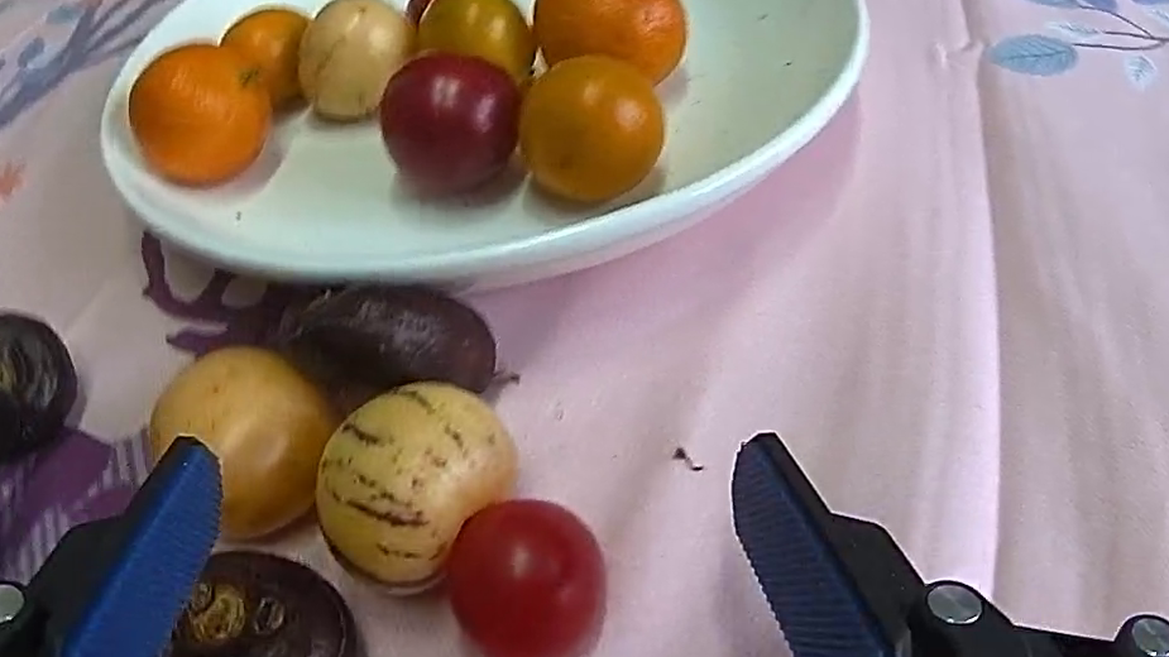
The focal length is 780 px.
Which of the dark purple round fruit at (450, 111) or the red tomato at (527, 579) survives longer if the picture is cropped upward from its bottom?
The dark purple round fruit.

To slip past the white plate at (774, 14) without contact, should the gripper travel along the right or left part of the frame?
Left.

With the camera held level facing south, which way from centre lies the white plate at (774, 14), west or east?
West.

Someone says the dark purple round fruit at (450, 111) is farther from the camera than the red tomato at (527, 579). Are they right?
Yes.

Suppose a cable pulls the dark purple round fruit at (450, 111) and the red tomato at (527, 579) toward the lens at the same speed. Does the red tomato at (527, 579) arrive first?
Yes.

